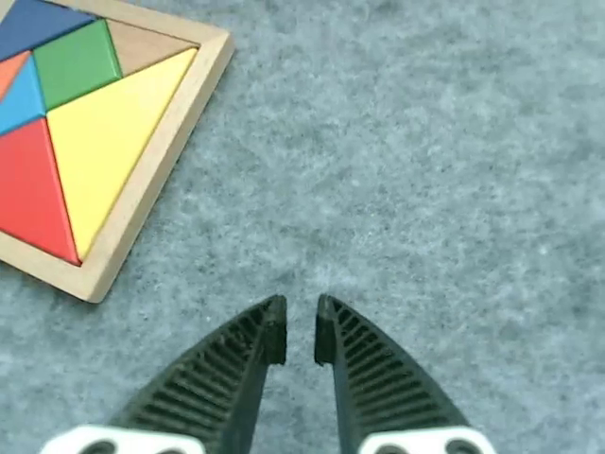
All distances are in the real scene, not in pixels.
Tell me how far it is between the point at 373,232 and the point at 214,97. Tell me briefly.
About 89 millimetres apart.

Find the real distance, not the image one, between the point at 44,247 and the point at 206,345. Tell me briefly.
About 99 millimetres apart.

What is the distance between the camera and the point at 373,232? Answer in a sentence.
The depth is 153 millimetres.

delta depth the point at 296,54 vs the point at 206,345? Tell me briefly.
82 millimetres.

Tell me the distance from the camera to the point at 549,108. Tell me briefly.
Around 157 millimetres.

